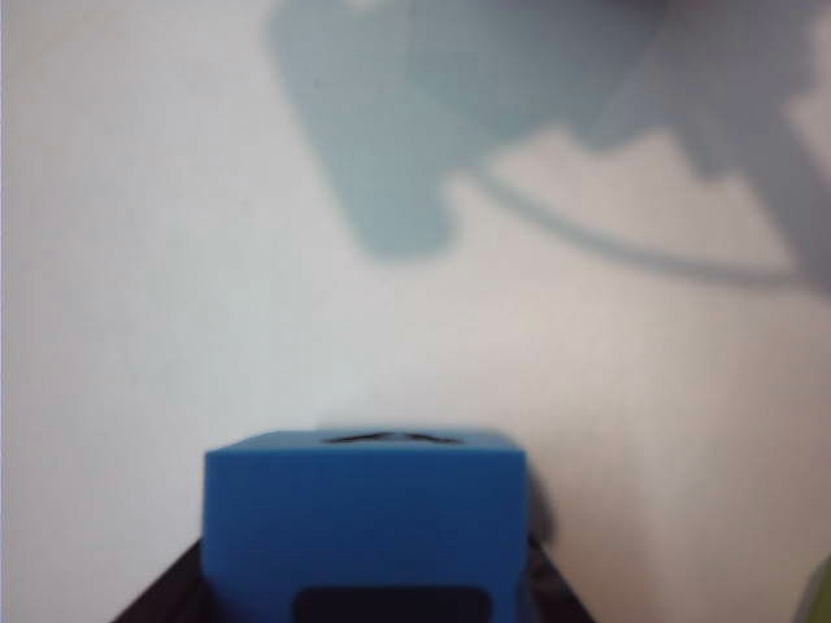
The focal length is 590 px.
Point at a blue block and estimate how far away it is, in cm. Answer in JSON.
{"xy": [359, 519], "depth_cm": 8.8}
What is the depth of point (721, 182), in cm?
14.9
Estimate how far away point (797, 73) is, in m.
0.15
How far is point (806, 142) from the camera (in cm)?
14.8
